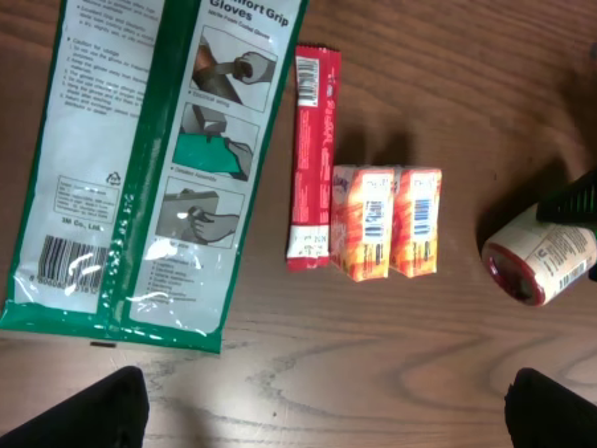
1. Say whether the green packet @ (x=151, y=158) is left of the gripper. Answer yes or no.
Yes.
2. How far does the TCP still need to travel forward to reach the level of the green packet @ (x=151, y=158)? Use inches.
7.5 inches.
